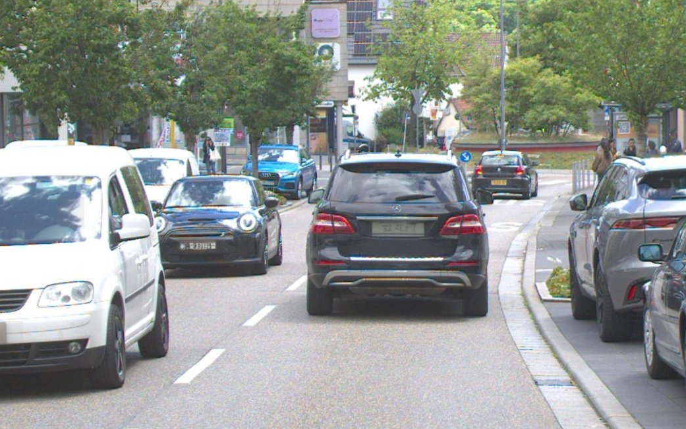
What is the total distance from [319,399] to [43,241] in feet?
7.99

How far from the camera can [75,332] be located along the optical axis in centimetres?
1608

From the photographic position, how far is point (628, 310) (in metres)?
19.8

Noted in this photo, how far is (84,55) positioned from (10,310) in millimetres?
21854

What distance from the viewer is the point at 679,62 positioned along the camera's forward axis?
124 ft

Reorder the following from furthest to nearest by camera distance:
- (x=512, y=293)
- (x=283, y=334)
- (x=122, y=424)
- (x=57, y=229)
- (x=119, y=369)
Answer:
(x=512, y=293), (x=283, y=334), (x=57, y=229), (x=119, y=369), (x=122, y=424)

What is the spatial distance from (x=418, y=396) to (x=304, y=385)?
1128mm

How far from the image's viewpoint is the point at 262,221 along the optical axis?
105 ft

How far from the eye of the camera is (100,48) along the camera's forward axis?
37706 mm

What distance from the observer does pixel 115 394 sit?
16.1 meters

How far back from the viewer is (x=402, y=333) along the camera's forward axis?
21.4 m

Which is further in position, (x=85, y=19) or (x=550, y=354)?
(x=85, y=19)

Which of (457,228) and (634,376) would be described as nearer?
(634,376)

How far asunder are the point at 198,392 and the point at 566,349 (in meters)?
5.02

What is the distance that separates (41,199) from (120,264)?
2872 millimetres

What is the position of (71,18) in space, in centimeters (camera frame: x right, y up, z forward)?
(-438, 314, 3657)

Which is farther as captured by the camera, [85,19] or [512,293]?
[85,19]

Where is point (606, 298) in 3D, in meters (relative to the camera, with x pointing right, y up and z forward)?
(2.66, -0.85, 22.72)

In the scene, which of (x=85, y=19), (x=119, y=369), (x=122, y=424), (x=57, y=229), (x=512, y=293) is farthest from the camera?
(x=85, y=19)

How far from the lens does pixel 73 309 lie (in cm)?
1613

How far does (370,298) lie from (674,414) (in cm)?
934

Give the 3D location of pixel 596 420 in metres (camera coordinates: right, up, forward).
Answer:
(1.64, -1.33, 14.57)

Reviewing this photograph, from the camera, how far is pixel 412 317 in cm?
2365
